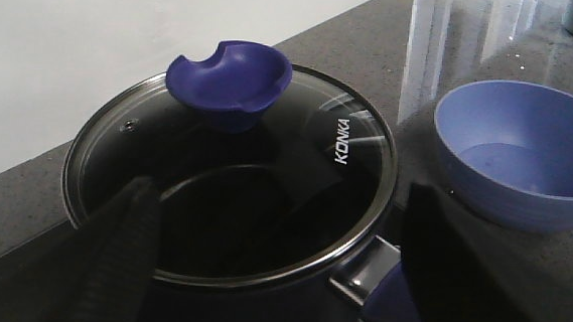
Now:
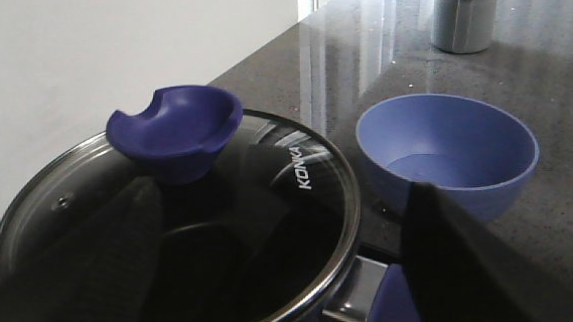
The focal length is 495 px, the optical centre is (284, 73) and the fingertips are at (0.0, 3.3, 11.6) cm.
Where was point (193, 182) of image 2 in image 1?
[239, 133]
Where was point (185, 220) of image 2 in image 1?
[224, 166]
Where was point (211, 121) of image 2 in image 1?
[261, 82]
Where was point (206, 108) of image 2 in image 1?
[260, 68]
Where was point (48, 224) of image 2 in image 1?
[117, 142]
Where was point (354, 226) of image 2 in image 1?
[381, 206]
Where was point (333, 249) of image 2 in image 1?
[353, 224]
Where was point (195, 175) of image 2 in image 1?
[240, 128]
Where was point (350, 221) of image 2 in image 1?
[380, 201]
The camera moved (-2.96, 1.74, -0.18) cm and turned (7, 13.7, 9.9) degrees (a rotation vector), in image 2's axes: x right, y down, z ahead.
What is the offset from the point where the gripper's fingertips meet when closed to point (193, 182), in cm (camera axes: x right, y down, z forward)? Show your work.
Match in image 1: (239, 133)
Lens distortion: small
With the camera's turn undone = (239, 133) rotated by (-7, -13.7, -9.9) degrees = (130, 218)
Parallax in x = 130 - 193 = -63 px
Pixels from centre = 130 - 284 = -154 px
Depth = (focal length * move right - pixels from centre * move ahead) / parallax = (495 * (-2.96) - (-154) * (-0.18)) / (-63) = (-1465.2 - 27.72) / (-63) = -1492.92 / (-63) = 23.7 cm
Right of the camera = (x - centre x) * depth / focal length = (193 - 284) * 23.7 / 495 = -4.4 cm
Down from the camera = (y - centre y) * depth / focal length = (182 - 73) * 23.7 / 495 = 5.2 cm
From the fingertips = (right, down, depth) - fingertips = (-4.4, 5.2, 23.7) - (0.0, 3.3, 11.6) = (-4.4, 1.9, 12.1) cm
If I closed now, would that point be between the fingertips? no
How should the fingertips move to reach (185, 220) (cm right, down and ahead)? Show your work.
Match in image 1: (224, 166)
Lens distortion: small
With the camera's turn undone = (224, 166) rotated by (-7, -13.7, -9.9) degrees = (119, 258)
Parallax in x = 119 - 185 = -66 px
Pixels from centre = 119 - 284 = -165 px
Depth = (focal length * move right - pixels from centre * move ahead) / parallax = (495 * (-2.96) - (-165) * (-0.18)) / (-66) = (-1465.2 - 29.7) / (-66) = -1494.9 / (-66) = 22.7 cm
Right of the camera = (x - centre x) * depth / focal length = (185 - 284) * 22.7 / 495 = -4.5 cm
Down from the camera = (y - centre y) * depth / focal length = (220 - 73) * 22.7 / 495 = 6.7 cm
From the fingertips = (right, down, depth) - fingertips = (-4.5, 6.7, 22.7) - (0.0, 3.3, 11.6) = (-4.5, 3.4, 11.1) cm
If I closed now, would that point be between the fingertips? no
